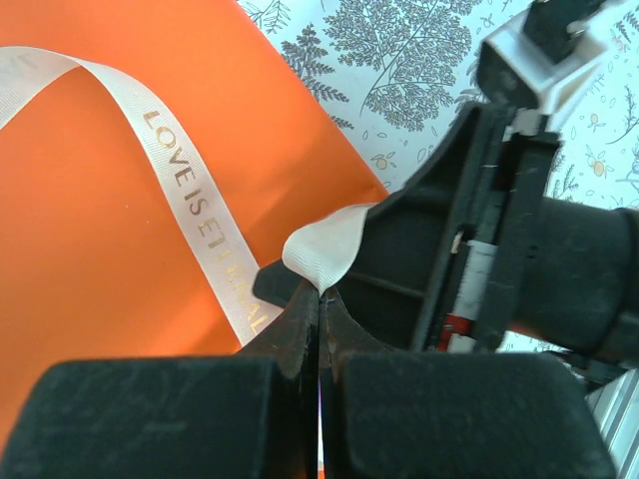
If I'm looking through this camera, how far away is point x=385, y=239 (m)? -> 0.158
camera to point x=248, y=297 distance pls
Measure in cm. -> 19.8
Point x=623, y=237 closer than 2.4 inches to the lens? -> no
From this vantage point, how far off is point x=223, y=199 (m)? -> 0.203
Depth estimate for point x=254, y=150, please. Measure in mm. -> 207
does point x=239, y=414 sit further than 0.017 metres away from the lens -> yes
